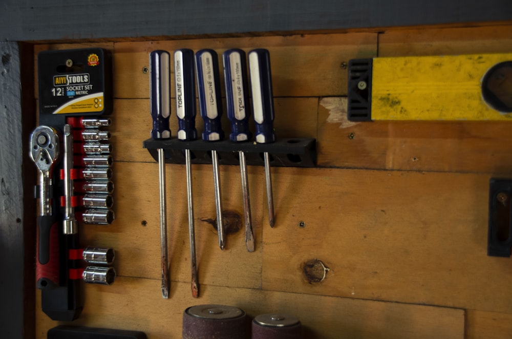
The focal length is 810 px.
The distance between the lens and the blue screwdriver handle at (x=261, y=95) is 82 centimeters.
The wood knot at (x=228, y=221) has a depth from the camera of 89 centimeters.
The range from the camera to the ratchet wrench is 91 centimeters.
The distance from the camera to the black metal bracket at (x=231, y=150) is 84 centimeters.
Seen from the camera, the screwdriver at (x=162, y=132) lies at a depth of 87 centimeters.
